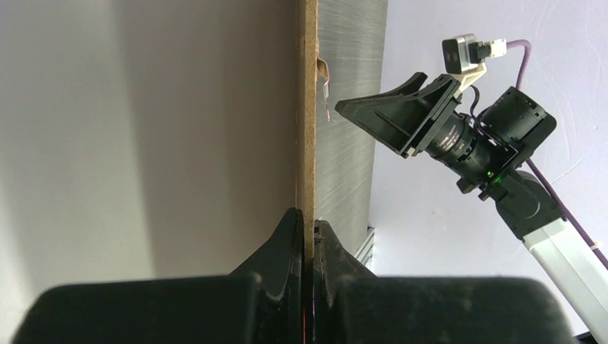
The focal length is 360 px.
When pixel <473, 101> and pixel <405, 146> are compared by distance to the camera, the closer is pixel <405, 146>.
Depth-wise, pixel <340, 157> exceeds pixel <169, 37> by 13.1 in.
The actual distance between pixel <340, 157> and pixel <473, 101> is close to 12.3 in.
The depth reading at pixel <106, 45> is 7.7 in.
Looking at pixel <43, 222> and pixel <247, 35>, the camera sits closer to pixel <43, 222>.
